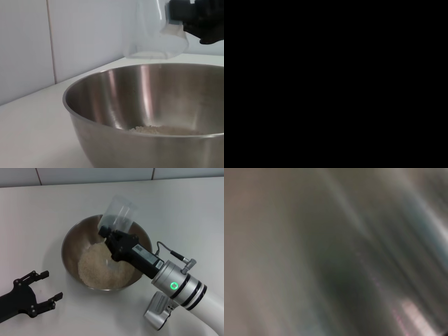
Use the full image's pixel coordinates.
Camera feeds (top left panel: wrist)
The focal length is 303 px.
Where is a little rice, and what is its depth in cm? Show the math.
Position in the image: (165, 130)
Endpoints: (132, 128), (197, 132)
Size in pixels = √((197 - 132)² + (132 - 128)²) = 65 px
Real size ≈ 8.5 cm
Depth = focal length × real size / size in pixels = 303 × 8.5 / 65 = 39.6 cm
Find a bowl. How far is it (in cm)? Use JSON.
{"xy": [165, 148], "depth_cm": 22.1}
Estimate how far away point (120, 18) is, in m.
0.899
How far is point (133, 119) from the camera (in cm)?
41.2
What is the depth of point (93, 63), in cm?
79.4
